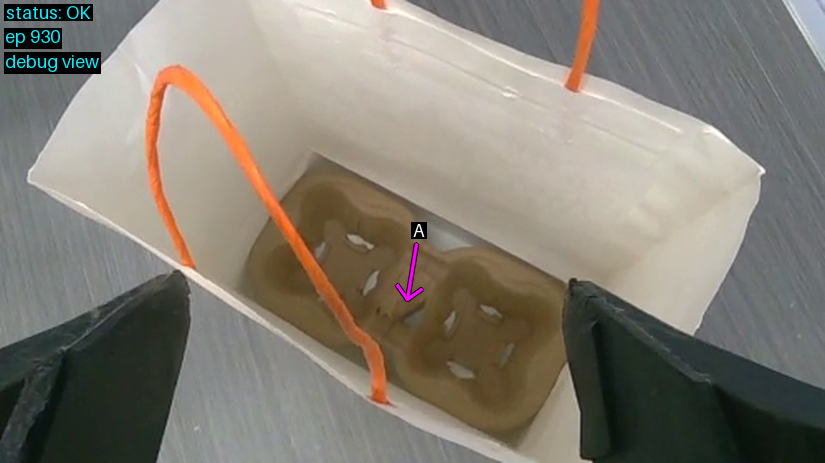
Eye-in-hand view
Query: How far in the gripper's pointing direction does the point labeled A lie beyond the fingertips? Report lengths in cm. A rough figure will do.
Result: 16 cm
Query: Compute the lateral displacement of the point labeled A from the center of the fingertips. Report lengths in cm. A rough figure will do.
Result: 2 cm right
